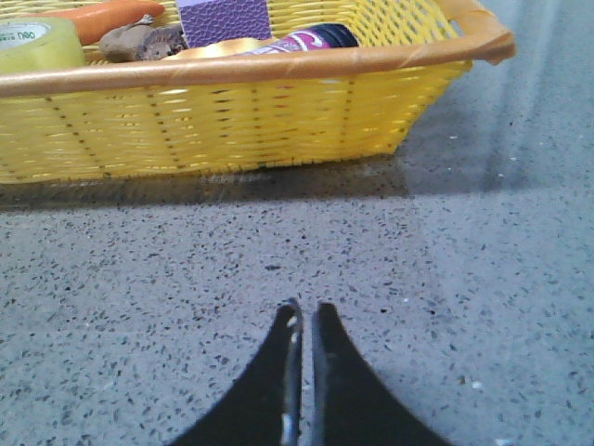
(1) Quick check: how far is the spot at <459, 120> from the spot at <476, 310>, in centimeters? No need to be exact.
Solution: ~15 cm
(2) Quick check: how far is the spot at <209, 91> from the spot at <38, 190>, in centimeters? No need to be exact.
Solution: ~13 cm
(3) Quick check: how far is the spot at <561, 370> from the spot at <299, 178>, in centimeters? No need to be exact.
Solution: ~15 cm
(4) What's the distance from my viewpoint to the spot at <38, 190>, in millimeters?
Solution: ~250 mm
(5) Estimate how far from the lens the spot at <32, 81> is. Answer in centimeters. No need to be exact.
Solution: ~18 cm
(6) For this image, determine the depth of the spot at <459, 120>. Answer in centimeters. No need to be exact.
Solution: ~29 cm
